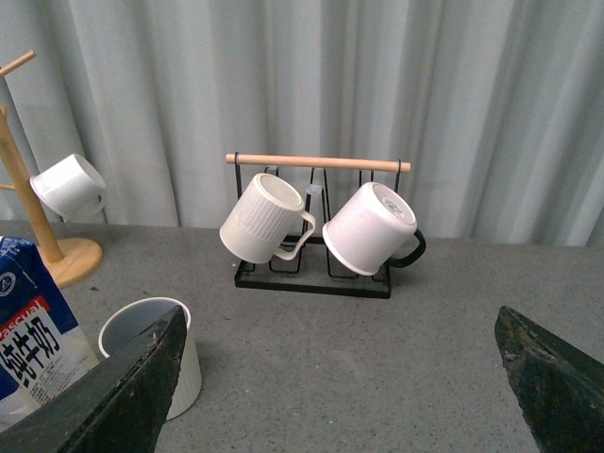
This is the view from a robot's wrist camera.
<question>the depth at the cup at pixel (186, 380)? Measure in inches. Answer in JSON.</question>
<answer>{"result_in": 14}</answer>
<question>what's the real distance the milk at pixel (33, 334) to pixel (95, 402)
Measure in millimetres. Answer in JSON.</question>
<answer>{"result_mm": 277}</answer>
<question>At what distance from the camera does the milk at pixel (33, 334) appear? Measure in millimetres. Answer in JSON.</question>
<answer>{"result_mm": 281}</answer>
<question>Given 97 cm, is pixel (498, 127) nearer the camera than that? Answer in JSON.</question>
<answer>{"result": true}</answer>
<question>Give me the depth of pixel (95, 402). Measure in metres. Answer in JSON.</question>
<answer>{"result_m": 0.06}</answer>
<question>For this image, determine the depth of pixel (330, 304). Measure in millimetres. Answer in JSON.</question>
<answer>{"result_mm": 521}</answer>
